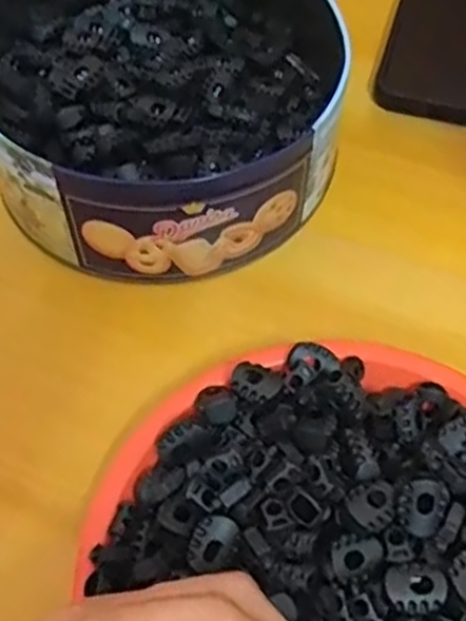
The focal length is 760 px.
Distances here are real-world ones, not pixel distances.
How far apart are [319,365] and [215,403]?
0.05 metres

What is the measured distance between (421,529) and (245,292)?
0.15 meters

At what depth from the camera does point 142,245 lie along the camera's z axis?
0.35m

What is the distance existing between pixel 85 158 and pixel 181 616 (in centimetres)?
22.9

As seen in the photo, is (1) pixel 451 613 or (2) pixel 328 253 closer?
(1) pixel 451 613

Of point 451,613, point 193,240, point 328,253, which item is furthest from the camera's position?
point 328,253

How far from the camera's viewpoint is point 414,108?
0.45 meters

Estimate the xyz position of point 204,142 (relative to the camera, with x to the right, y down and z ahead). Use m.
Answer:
(-0.015, -0.084, 0.378)

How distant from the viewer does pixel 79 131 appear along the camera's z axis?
366mm

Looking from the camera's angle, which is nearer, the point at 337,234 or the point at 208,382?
the point at 208,382

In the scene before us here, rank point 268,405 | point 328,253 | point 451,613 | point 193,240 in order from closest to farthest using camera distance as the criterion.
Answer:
point 451,613 < point 268,405 < point 193,240 < point 328,253

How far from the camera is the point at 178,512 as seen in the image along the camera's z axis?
0.29 meters

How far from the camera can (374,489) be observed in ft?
0.95

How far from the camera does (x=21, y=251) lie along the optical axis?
0.39 meters

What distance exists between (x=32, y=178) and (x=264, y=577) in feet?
0.64

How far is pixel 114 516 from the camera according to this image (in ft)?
0.98

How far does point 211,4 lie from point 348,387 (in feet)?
0.83

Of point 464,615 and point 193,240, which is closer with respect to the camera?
point 464,615

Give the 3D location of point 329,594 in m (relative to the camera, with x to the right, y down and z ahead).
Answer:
(0.035, 0.102, 0.278)

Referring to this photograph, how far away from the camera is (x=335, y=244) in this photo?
398 millimetres

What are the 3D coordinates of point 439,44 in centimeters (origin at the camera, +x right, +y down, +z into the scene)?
(12.6, -16.2, 45.8)

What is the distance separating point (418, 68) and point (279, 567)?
309mm

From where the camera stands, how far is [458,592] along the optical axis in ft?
0.89
